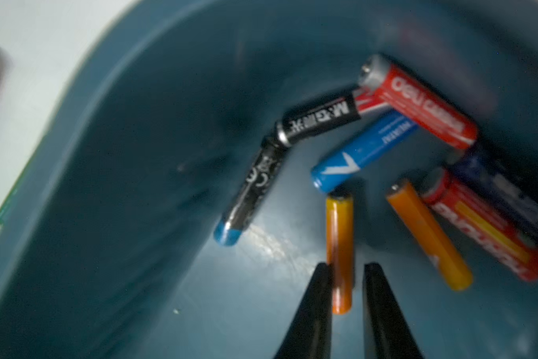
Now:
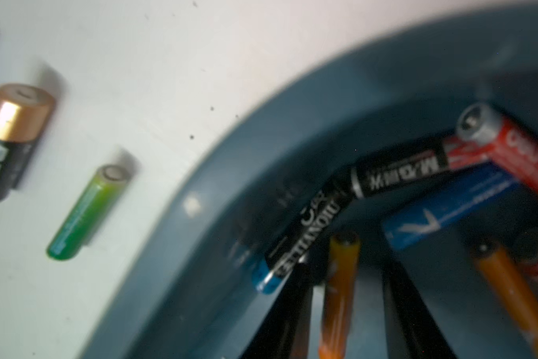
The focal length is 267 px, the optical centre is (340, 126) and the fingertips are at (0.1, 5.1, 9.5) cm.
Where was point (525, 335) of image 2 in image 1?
[431, 259]
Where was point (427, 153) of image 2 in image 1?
[338, 99]
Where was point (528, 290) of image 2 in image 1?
[432, 220]
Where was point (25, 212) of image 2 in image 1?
out of view
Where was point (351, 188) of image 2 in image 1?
[278, 137]
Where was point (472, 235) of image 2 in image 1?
[388, 175]
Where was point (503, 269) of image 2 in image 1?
[411, 203]
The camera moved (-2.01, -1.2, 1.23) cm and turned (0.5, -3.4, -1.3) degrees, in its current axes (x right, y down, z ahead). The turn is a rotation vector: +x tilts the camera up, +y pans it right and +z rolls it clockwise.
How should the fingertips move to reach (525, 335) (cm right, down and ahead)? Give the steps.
In image 1: (431, 259)
Lens distortion: small
Corrected for the turn = (431, 259) rotated by (-0.5, 3.4, 1.3) degrees = (446, 267)
Parallax in x = 446 − 525 = -79 px
Pixels from centre = 446 − 340 = 106 px
Depth = (focal length × move right − pixels from centre × move ahead) / parallax = (267 × (-2.01) − 106 × 1.23) / (-79) = (-536.67 − 130.38) / (-79) = -667.05 / (-79) = 8.4 cm
Right of the camera ≈ 5.9 cm
Down from the camera ≈ 6.2 cm
Offset = (right, down, depth) − fingertips = (5.9, 6.2, 8.4) − (0.1, 5.1, 9.5) = (5.8, 1.1, -1.1) cm
Would closing now pinch that exact spot? no
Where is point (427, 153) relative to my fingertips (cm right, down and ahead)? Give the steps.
In image 1: (338, 99)
Lens distortion: small
Corrected for the turn = (338, 99) rotated by (-0.5, 3.4, 1.3) degrees = (354, 101)
Parallax in x = 354 − 427 = -73 px
Pixels from centre = 354 − 340 = 14 px
Depth = (focal length × move right − pixels from centre × move ahead) / parallax = (267 × (-2.01) − 14 × 1.23) / (-73) = (-536.67 − 17.22) / (-73) = -553.89 / (-73) = 7.6 cm
Right of the camera = (x − centre x) × depth / focal length = (427 − 340) × 7.6 / 267 = 2.5 cm
Down from the camera = (y − centre y) × depth / focal length = (153 − 126) × 7.6 / 267 = 0.8 cm
Offset = (right, down, depth) − fingertips = (2.5, 0.8, 7.6) − (0.1, 5.1, 9.5) = (2.4, -4.3, -1.9) cm
Would closing now pinch that exact spot? no
